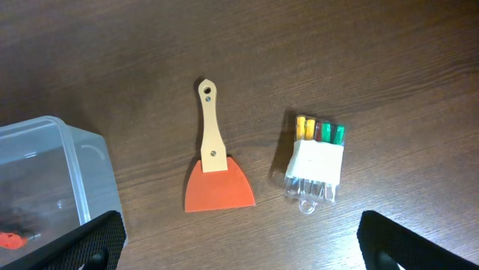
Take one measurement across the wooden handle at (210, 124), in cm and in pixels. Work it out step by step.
Real span ~ 12.9 cm
Edges: (207, 79), (214, 171)
Span in pixels = sqrt((214 - 207)**2 + (171 - 79)**2) = 92 px
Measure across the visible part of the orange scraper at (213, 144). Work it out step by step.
Real span ~ 18.2 cm
Edges: (207, 79), (220, 208)
Span in pixels = sqrt((220 - 207)**2 + (208 - 79)**2) = 130 px
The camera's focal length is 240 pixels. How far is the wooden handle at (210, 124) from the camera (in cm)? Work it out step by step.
Depth = focal length * real span / span in pixels = 240 * 12.9 / 92 = 33.7 cm
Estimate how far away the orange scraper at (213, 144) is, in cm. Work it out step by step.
Depth = focal length * real span / span in pixels = 240 * 18.2 / 130 = 33.6 cm
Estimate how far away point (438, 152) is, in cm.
34.1
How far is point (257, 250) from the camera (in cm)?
33.5
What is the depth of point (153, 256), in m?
0.338
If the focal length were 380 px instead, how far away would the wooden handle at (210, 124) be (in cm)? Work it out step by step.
Depth = focal length * real span / span in pixels = 380 * 12.9 / 92 = 53.3 cm
